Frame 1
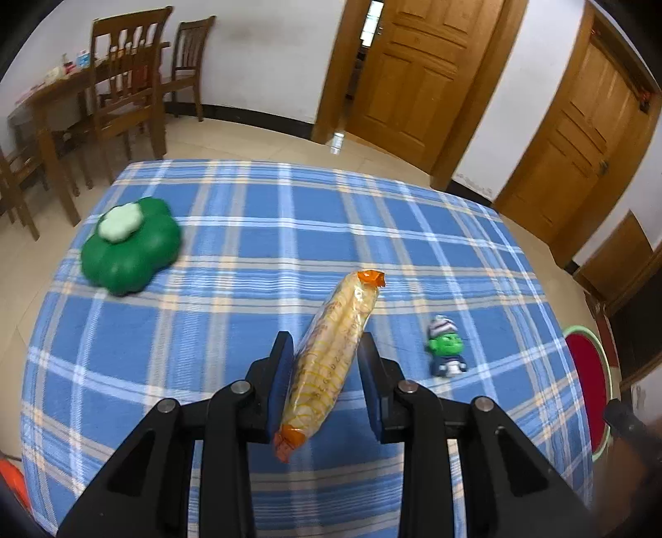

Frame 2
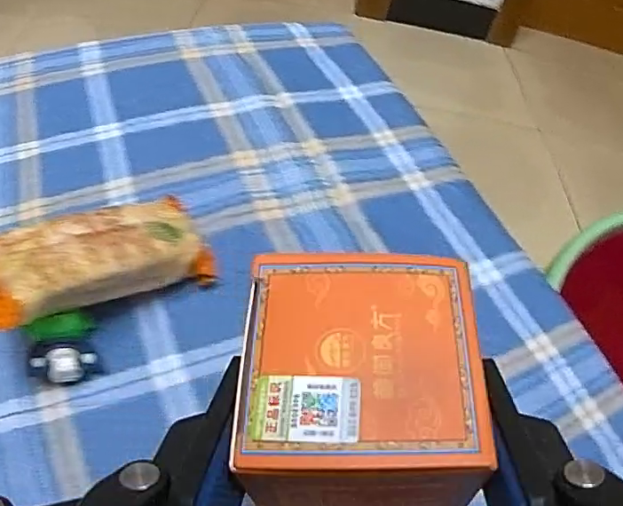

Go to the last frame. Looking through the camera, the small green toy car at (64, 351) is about 188mm away.
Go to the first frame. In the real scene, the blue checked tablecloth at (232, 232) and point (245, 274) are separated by 48mm, point to point.
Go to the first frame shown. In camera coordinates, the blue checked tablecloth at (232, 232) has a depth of 205mm.
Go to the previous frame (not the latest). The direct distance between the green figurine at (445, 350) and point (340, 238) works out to 129mm.
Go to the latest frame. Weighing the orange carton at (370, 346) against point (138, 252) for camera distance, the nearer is the orange carton at (370, 346).
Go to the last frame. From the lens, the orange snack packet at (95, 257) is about 189mm away.
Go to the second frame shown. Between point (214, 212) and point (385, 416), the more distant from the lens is point (214, 212).
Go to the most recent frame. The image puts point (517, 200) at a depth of 1176mm.
